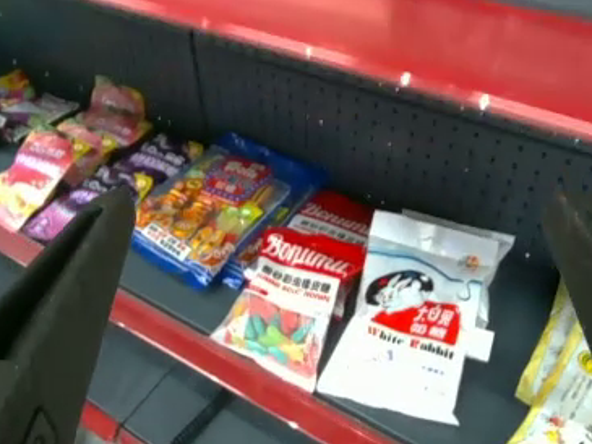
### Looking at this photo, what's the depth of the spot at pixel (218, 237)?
0.657 m

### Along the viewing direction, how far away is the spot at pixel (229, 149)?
0.779 m

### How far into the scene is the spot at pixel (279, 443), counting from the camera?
0.903 m

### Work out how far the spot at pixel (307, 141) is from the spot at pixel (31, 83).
0.617 m

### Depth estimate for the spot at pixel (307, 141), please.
0.739 m

